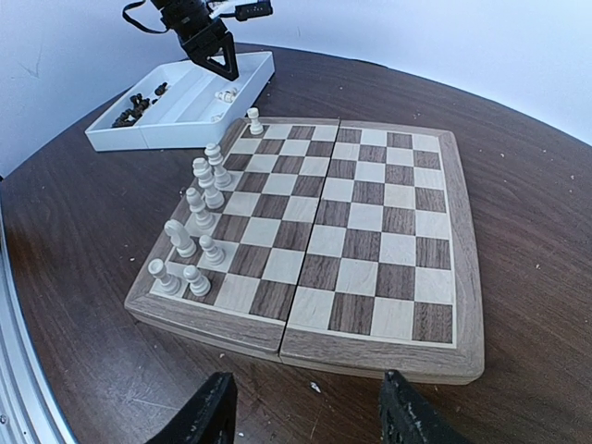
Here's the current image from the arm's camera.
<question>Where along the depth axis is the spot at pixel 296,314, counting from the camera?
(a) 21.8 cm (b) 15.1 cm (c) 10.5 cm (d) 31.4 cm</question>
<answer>a</answer>
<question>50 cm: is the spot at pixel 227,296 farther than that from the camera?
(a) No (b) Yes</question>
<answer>a</answer>
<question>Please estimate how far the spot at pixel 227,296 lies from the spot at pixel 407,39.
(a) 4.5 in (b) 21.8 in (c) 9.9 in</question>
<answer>b</answer>
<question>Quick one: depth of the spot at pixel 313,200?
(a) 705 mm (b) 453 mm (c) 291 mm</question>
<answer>c</answer>
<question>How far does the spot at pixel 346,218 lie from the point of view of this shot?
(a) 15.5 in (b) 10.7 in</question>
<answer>b</answer>
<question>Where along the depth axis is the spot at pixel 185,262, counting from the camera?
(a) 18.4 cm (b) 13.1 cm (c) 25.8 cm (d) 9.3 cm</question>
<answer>c</answer>
